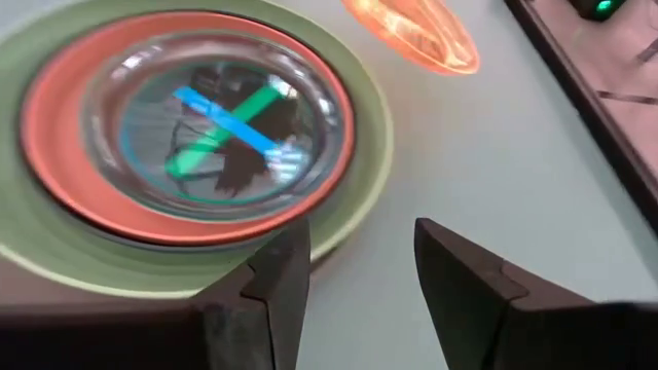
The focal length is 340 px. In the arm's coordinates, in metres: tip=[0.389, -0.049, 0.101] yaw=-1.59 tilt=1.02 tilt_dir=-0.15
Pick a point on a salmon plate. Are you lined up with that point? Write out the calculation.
Salmon plate: at (62, 175)
Spot straight below the gripper: (312, 324)
Gap right in the picture ≈ -0.135 m
Gap up in the picture ≈ 0.052 m
Picture right, in the arm's axes = (cos(yaw), sin(yaw)) = (cos(-1.59), sin(-1.59)) = (-0.019, -1.000)
Picture up, in the arm's axes = (-sin(yaw), cos(yaw)) = (1.000, -0.019)
Move = gap right · picture right + gap up · picture up = -0.135 · (-0.019, -1.000) + 0.052 · (1.000, -0.019) = (0.055, 0.134) m
Target = tip + move = (0.389, -0.049) + (0.055, 0.134) = (0.444, 0.085) m
Distance to move = √(0.055² + 0.134²) = 0.145 m
Lined up (within 0.02 m)? 0.145 ≥ 0.02, so no
